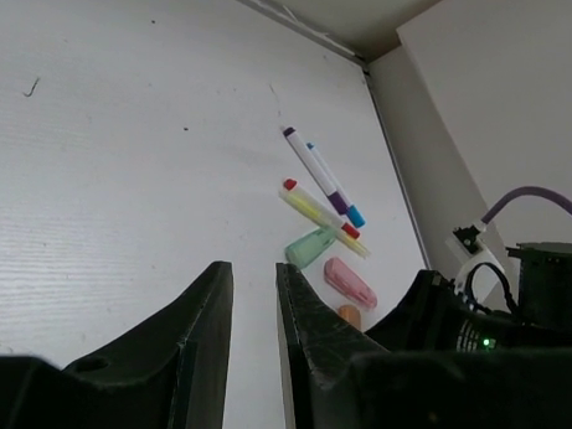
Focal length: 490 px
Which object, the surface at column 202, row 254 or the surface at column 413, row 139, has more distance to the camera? surface at column 413, row 139
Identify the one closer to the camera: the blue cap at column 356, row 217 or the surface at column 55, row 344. surface at column 55, row 344
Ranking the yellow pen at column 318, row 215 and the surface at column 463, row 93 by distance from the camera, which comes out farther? surface at column 463, row 93
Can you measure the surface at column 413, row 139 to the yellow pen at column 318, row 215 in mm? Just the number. 341
